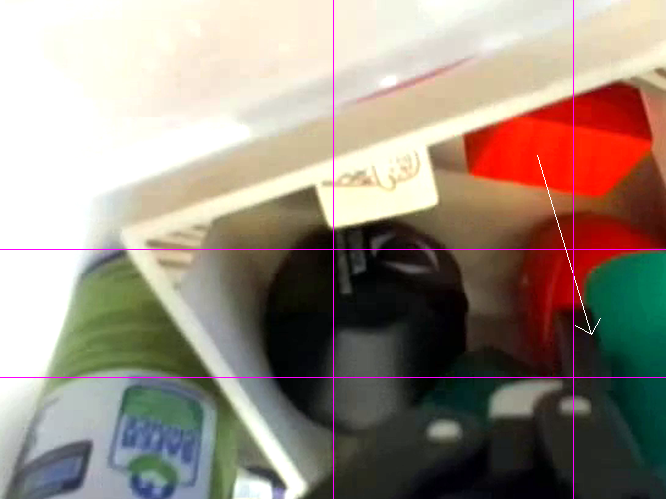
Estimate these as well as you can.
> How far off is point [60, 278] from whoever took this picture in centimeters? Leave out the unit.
27.6
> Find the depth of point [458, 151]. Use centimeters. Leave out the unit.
22.9
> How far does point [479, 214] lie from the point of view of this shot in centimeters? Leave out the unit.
24.1
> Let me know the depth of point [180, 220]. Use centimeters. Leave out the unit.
19.9
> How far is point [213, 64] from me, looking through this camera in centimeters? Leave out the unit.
23.8
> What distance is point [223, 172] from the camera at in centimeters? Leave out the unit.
20.9
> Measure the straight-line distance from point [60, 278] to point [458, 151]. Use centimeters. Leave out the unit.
12.3
